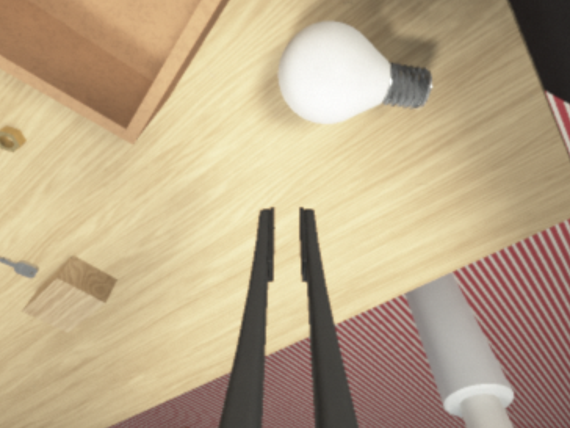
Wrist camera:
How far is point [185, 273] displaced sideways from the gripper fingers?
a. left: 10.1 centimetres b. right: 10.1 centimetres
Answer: a
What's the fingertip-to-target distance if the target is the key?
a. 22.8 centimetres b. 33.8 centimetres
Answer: b
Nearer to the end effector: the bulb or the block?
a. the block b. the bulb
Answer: b
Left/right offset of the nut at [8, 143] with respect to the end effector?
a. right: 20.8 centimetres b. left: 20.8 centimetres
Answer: b
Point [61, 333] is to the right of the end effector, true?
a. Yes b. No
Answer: b
